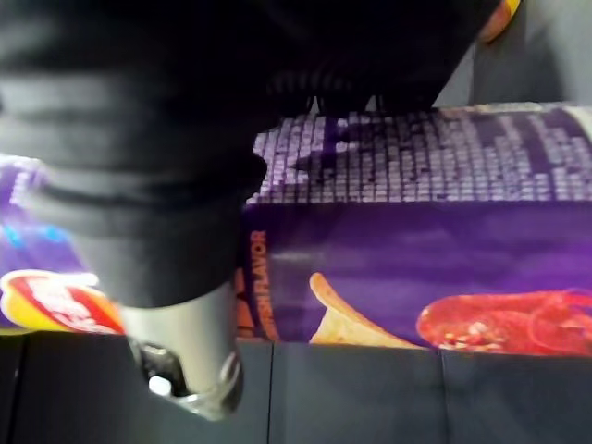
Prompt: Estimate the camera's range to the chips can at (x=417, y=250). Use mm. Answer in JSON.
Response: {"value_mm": 67}

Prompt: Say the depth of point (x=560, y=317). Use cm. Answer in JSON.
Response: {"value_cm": 6.9}

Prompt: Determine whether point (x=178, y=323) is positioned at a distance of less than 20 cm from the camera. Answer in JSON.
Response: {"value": true}

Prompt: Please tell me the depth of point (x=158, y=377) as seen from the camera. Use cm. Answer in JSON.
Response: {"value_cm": 7.0}

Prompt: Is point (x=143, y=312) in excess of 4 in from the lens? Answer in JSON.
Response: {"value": false}

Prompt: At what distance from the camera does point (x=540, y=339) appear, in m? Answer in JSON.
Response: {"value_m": 0.074}

